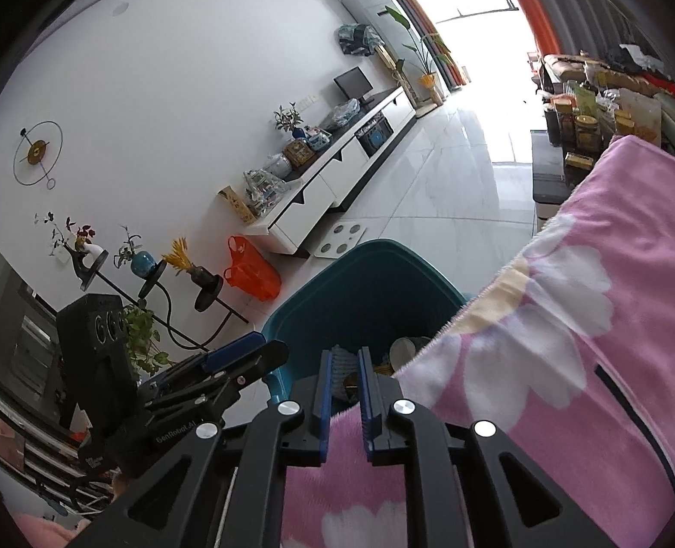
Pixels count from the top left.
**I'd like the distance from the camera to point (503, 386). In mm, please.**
approximately 98 mm

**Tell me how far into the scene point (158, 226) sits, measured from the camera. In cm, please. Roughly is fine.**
approximately 134 cm

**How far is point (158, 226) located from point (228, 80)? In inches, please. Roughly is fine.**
approximately 46 in

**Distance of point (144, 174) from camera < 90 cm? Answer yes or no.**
no

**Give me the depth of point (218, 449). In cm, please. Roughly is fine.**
approximately 6 cm

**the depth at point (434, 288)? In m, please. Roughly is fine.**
approximately 0.24 m

